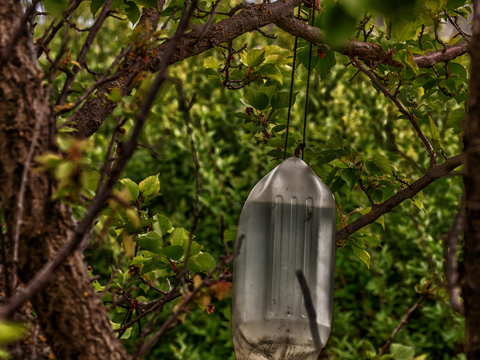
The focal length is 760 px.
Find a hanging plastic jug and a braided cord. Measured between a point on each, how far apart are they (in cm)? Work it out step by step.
Hanging plastic jug: at (284, 270), depth ≈ 103.6 cm
Braided cord: at (291, 92), depth ≈ 105.3 cm
Difference in the image plane ≈ 24.6 cm
Depth difference = 105.3 - 103.6 = 1.7 cm
Total distance = √(difference in the image plane² + depth difference²) = √(24.6² + 1.7²) = 24.7 cm
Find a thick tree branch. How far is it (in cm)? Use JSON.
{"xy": [367, 46], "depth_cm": 117.9}
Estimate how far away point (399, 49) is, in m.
1.122
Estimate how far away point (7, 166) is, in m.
0.743
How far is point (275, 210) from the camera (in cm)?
104.4
